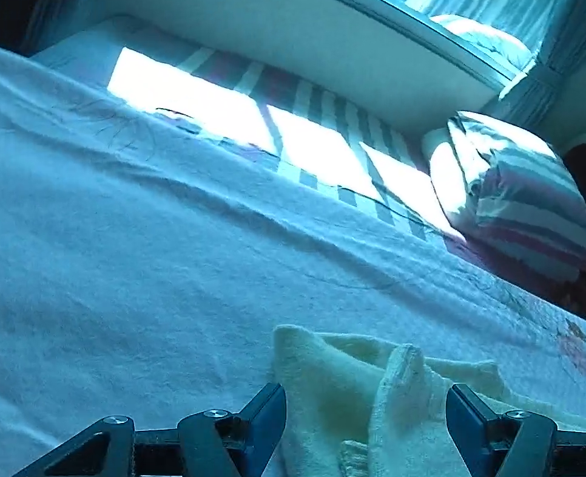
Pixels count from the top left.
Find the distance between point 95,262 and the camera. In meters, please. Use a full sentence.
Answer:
In camera coordinates, point 95,262 has a depth of 0.21 m.
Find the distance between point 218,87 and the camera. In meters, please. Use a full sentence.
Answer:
In camera coordinates, point 218,87 has a depth of 1.31 m.
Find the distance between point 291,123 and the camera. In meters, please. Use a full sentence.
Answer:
In camera coordinates, point 291,123 has a depth of 1.32 m.
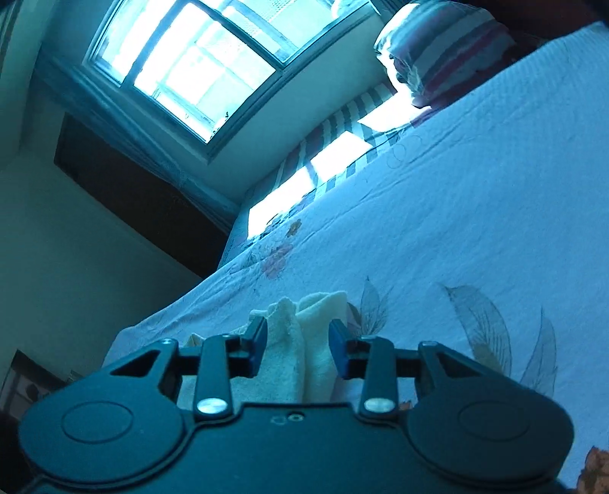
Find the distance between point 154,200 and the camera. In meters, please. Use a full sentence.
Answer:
In camera coordinates, point 154,200 has a depth of 2.22 m.
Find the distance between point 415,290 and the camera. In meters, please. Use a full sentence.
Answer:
In camera coordinates, point 415,290 has a depth of 0.14 m.
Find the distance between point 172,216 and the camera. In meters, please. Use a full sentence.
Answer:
In camera coordinates, point 172,216 has a depth of 2.31 m.
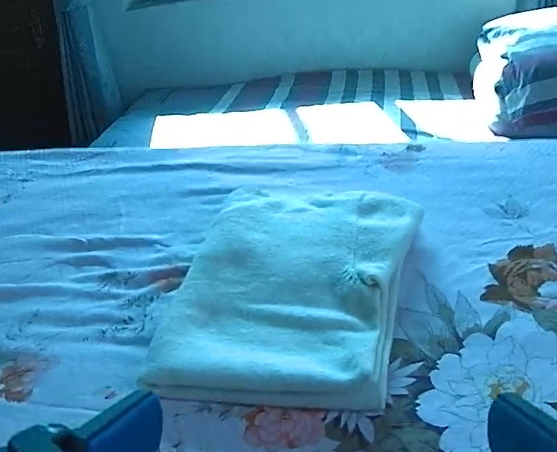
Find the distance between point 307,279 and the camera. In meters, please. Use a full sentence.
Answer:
In camera coordinates, point 307,279 has a depth of 0.48 m.
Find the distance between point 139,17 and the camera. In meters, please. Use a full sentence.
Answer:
In camera coordinates, point 139,17 has a depth of 2.21 m.
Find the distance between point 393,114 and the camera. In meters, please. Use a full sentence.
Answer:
In camera coordinates, point 393,114 has a depth of 1.73 m.
